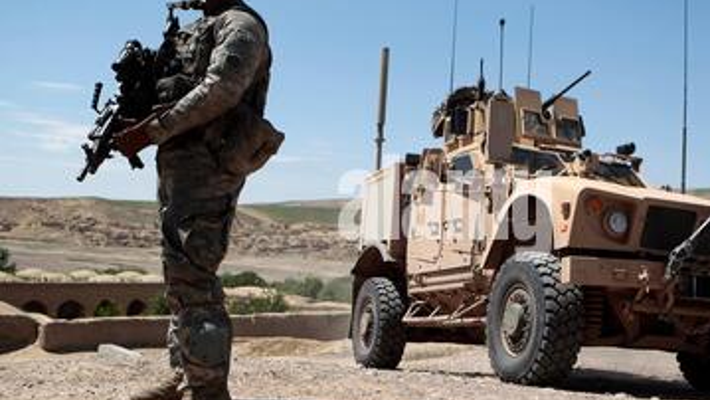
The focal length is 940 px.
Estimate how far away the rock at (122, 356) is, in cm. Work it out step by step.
Edge pixels: (97, 349), (141, 361)
Physical size ≈ 39.9 cm
Apparent size = √((141 - 97)² + (361 - 349)²) = 46 px
Depth = focal length × physical size / apparent size = 940 × 39.9 / 46 = 815.3 cm
